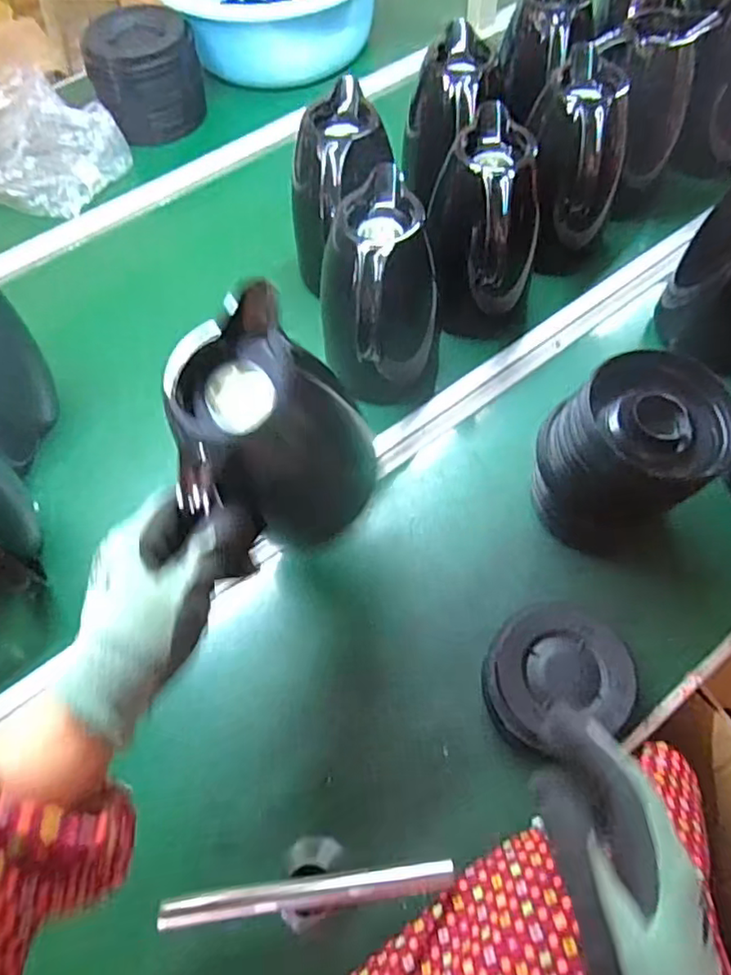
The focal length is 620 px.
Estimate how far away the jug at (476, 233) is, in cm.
66.5
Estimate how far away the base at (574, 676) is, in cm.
51.6
